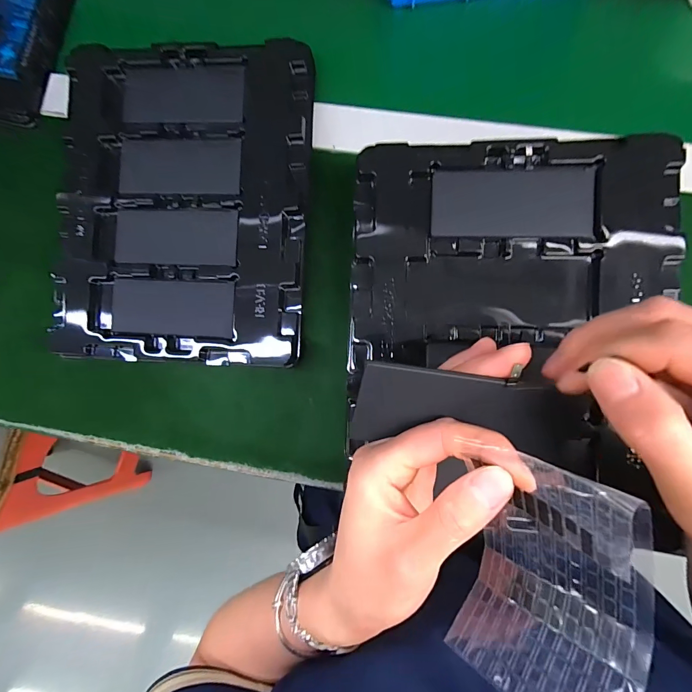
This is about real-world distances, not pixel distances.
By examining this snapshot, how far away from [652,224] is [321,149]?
0.853ft

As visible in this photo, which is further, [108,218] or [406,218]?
[108,218]

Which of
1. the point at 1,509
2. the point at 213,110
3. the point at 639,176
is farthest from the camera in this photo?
the point at 1,509

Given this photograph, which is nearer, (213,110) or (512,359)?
(512,359)

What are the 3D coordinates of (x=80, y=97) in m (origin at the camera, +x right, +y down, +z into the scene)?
(-0.237, -0.222, 0.326)

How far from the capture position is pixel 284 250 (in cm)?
30.6

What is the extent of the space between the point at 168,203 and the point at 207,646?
1.238ft

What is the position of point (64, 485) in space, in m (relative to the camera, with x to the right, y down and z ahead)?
(-0.684, 0.338, 0.889)

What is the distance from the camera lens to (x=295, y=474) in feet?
1.07

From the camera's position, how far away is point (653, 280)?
242 millimetres

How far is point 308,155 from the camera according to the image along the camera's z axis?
31.4cm

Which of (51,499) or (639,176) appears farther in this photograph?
(51,499)

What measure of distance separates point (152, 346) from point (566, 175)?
1.144ft

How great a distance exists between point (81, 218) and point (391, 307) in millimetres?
282

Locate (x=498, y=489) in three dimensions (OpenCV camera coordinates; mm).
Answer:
(63, 59, 151)

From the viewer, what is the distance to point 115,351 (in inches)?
12.60

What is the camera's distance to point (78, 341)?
0.32 meters

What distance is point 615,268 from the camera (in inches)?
9.59

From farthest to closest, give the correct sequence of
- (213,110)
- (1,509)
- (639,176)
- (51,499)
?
(51,499)
(1,509)
(213,110)
(639,176)

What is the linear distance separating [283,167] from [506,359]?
24.8cm

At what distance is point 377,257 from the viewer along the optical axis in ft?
0.86

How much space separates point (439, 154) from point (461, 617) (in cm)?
28.1

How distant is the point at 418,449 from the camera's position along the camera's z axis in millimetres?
170
